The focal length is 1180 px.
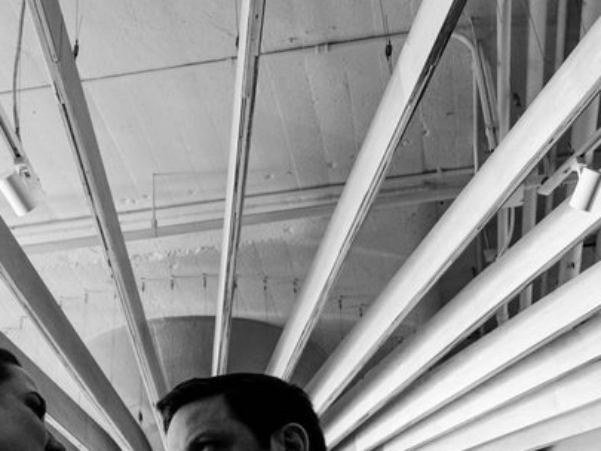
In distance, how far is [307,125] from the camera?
8742 mm

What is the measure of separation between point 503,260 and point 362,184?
1009 millimetres

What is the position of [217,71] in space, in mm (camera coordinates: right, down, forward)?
(-575, -1049, 8175)

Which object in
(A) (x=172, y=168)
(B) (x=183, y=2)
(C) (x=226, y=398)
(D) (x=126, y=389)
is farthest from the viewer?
(D) (x=126, y=389)

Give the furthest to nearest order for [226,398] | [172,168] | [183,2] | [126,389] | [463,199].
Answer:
1. [126,389]
2. [172,168]
3. [183,2]
4. [463,199]
5. [226,398]

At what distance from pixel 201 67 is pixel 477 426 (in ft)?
10.1

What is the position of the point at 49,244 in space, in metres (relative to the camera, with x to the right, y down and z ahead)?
(-2.03, 0.15, 9.46)

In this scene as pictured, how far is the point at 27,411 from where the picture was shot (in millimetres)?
2092

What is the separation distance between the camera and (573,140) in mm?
6753

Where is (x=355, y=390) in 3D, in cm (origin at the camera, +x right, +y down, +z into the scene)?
(37, 113, 801)

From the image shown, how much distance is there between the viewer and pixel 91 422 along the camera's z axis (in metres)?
7.71

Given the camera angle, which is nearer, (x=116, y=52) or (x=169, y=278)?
(x=116, y=52)

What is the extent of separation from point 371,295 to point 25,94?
385 cm

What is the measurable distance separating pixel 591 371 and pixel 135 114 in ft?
12.2

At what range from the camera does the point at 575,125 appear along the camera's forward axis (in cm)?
673

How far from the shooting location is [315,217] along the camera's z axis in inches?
379

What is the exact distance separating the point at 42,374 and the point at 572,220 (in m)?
3.05

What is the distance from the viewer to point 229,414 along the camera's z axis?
2379 millimetres

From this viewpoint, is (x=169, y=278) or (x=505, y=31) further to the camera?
(x=169, y=278)

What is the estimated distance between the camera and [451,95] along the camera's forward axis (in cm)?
860

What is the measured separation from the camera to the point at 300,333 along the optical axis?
7.20 metres

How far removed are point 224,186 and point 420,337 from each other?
9.16ft
